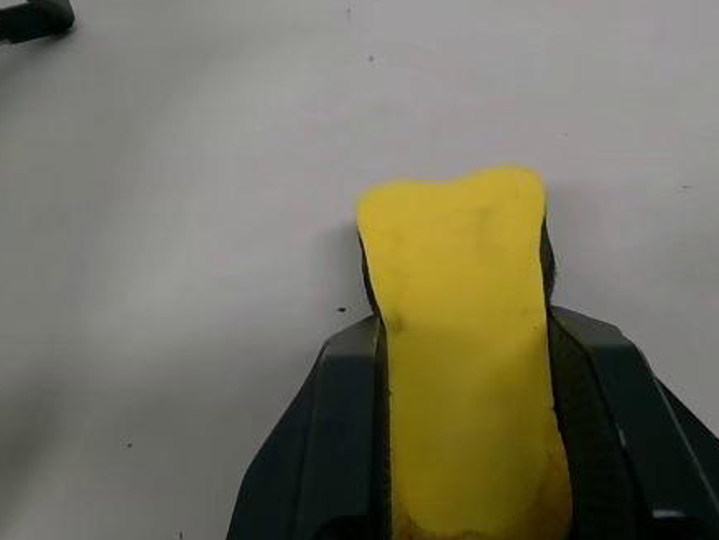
(1) what is distance of point 101,224 to the camera
Give it in m.
Solution: Approximately 0.132 meters.
(2) Guess how far point 599,239 is from the lens. Give it in m.
Solution: Approximately 0.115 meters.
(3) Does point 486,257 fall at a range of less than 0.072 meters from the camera?
Solution: Nope.
(4) need distance point 599,239 to point 101,224
Give it in m.
Solution: Approximately 0.096 meters.
